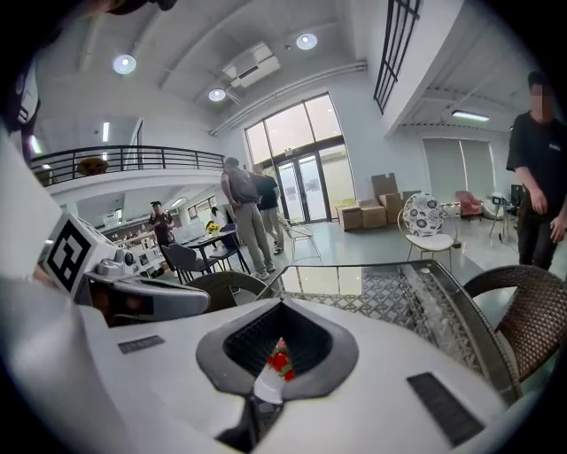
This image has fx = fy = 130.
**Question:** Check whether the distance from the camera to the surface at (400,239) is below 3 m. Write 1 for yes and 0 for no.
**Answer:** 1

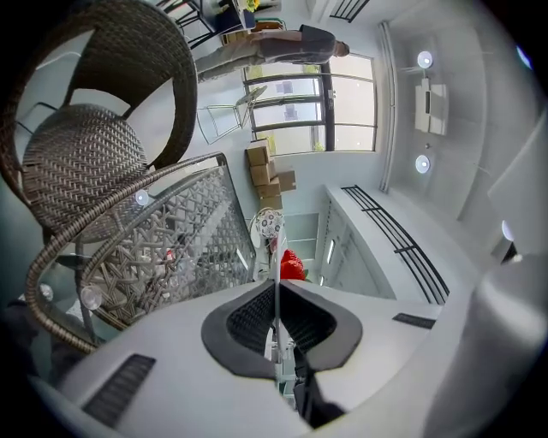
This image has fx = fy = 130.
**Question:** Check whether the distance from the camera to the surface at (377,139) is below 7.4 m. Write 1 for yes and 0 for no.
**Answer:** 1

